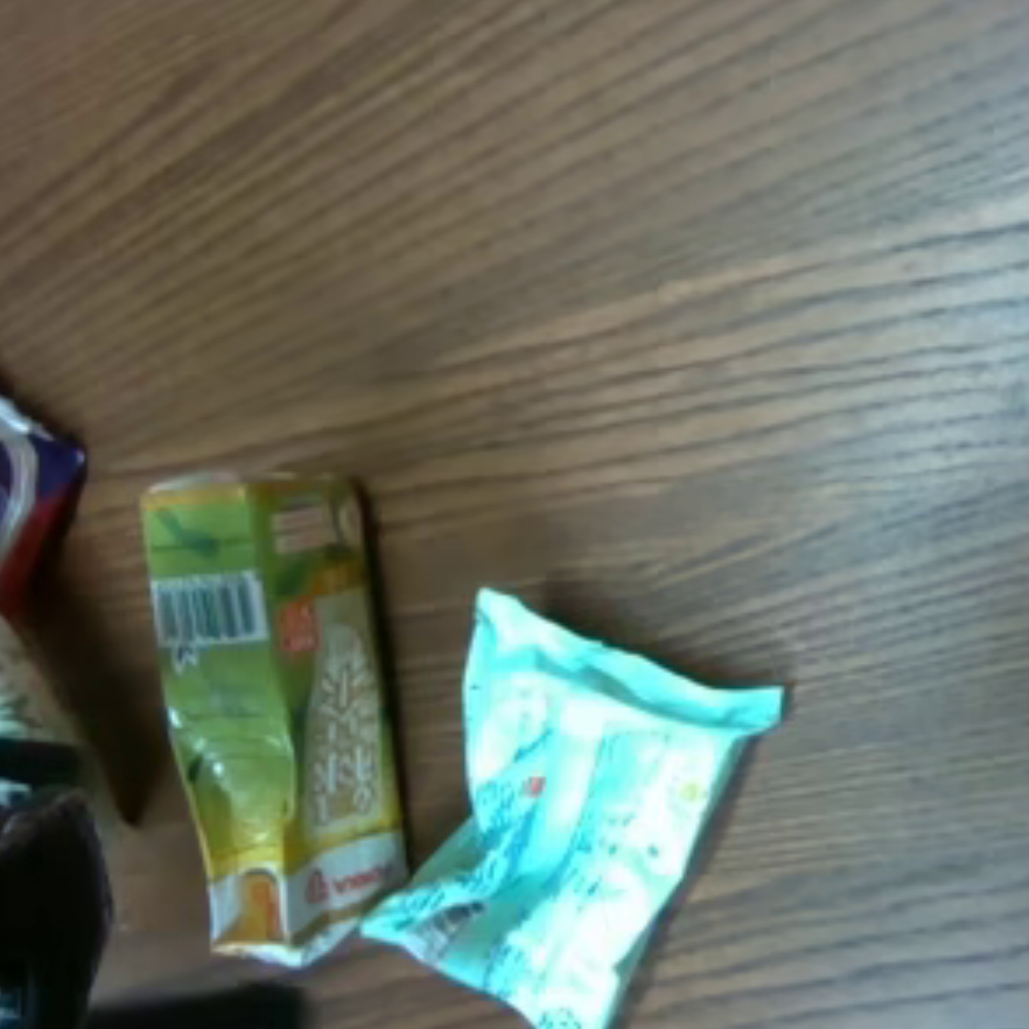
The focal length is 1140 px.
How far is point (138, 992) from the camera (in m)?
0.403
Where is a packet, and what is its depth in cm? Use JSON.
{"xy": [600, 736], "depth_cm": 29.6}
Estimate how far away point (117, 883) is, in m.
0.405
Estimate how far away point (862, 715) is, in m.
0.298
